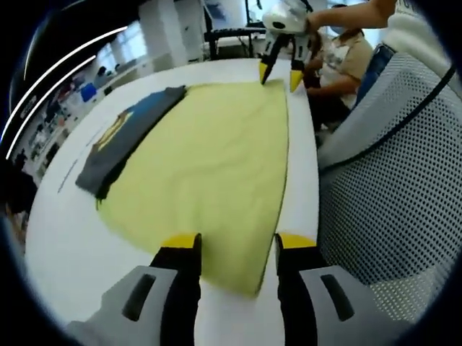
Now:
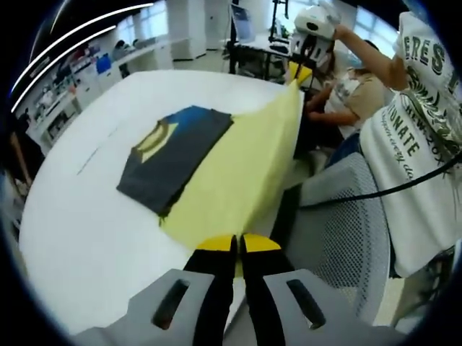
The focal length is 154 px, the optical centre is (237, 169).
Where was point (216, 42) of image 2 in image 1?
[196, 50]
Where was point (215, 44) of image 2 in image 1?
[195, 53]
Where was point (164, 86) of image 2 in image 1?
[143, 86]
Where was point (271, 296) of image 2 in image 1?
on the gripper
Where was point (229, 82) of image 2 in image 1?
[212, 65]
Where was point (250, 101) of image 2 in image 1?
[239, 72]
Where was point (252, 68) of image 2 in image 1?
hidden
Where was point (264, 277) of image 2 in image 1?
on the gripper
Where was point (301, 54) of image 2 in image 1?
moved
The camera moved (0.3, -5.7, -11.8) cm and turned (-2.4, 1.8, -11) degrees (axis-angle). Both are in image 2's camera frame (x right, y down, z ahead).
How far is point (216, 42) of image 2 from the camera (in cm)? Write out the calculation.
Same point in image 1: (196, 50)
Lens distortion: too large to triangulate
Depth: about 342.1 cm
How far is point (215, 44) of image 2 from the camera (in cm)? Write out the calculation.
Same point in image 1: (195, 53)
Lens distortion: too large to triangulate
Depth: about 347.2 cm
